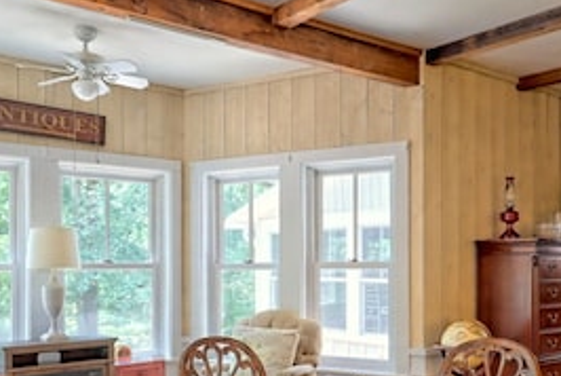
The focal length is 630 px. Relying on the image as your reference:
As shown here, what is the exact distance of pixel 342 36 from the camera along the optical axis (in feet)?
13.4

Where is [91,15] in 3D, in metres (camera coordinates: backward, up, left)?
(-3.90, 1.00, 1.13)

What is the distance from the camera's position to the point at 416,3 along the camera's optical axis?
12.3 ft

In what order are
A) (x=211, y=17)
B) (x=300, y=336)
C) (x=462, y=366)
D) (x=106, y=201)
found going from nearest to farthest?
(x=462, y=366)
(x=211, y=17)
(x=300, y=336)
(x=106, y=201)

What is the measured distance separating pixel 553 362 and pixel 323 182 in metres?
2.10

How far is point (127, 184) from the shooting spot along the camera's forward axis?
5.26 metres

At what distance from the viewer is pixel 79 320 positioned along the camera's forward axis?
4895mm

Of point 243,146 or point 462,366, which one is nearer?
point 462,366

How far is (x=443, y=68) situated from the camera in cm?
462

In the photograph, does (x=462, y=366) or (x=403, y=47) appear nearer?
(x=462, y=366)

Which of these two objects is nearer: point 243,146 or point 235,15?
point 235,15

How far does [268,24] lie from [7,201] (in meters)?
2.38

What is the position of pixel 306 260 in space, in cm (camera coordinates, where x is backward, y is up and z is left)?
(-485, -58, -20)

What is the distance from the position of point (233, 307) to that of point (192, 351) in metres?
2.33

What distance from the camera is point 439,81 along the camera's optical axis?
4583 millimetres

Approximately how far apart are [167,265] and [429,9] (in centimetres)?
284

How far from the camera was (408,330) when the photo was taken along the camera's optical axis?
4.34m

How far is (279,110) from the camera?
505 cm

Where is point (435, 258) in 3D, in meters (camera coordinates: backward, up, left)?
(-4.40, -0.51, -1.07)

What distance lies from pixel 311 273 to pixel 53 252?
1892mm

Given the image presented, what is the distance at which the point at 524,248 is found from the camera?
4365mm

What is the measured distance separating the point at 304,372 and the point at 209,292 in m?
1.54

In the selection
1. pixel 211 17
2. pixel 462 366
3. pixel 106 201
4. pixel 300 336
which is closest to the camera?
pixel 462 366
